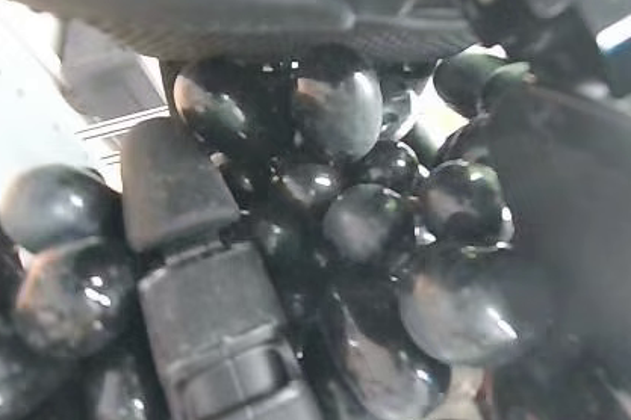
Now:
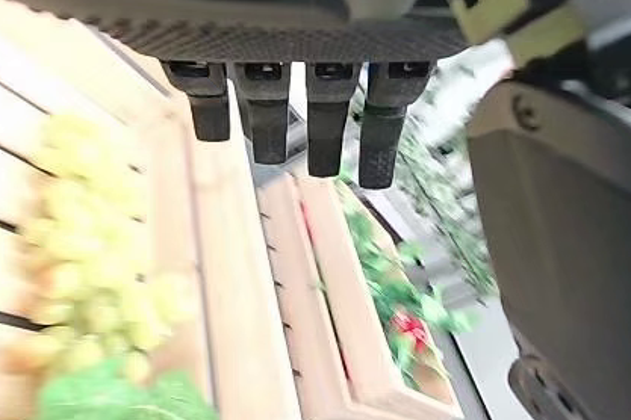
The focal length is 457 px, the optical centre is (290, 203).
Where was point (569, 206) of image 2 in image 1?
on the gripper
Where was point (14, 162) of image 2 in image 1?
out of view
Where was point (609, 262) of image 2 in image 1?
on the gripper
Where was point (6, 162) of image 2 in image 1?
out of view
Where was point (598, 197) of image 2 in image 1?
on the gripper
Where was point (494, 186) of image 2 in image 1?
on the gripper
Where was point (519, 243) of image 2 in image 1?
on the gripper
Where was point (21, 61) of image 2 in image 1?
out of view
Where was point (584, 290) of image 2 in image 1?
on the gripper
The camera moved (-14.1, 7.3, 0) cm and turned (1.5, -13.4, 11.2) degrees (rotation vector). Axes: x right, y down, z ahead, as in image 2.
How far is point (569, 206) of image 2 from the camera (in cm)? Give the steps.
Same point in image 1: it moves with the camera, so can't triangulate
Estimated depth ~ 6.4 cm
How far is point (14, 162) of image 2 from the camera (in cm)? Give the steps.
Same point in image 1: out of view, so can't triangulate
Estimated depth ~ 35.4 cm
